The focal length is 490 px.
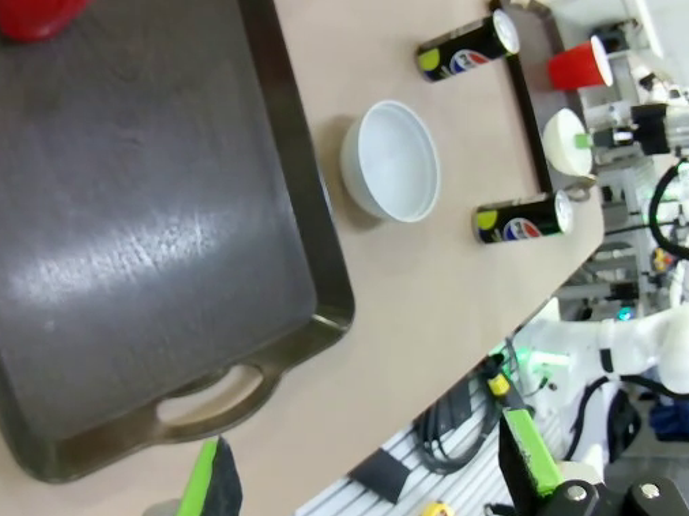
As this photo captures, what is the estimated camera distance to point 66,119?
0.28 m

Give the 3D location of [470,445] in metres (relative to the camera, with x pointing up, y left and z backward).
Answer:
(-0.336, -0.225, -0.821)

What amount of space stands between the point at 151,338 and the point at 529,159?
2.087ft

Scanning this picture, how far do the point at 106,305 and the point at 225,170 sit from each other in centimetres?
13.6

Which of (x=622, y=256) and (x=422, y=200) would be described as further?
(x=622, y=256)

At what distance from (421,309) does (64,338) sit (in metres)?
0.35

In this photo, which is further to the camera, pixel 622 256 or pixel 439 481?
pixel 622 256

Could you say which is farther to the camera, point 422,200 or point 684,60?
point 684,60

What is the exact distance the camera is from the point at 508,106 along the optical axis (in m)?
0.71

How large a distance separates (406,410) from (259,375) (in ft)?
0.58

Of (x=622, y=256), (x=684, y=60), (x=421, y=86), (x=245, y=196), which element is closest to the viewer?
(x=245, y=196)

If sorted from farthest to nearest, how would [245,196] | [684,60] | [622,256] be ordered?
[684,60], [622,256], [245,196]

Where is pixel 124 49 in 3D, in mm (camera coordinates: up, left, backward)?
(150, 159, -311)

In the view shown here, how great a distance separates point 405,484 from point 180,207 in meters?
0.54

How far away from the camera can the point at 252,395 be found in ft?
1.10

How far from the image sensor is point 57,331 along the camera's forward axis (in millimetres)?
273

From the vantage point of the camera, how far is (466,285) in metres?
0.57

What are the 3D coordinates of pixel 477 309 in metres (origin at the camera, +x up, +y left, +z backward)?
(-0.063, -0.161, -0.583)

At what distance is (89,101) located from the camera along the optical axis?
0.29m

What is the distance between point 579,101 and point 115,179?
0.94 meters

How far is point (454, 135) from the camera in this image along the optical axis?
23.09 inches

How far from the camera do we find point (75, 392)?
0.911ft

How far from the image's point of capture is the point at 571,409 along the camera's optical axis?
3.592 ft
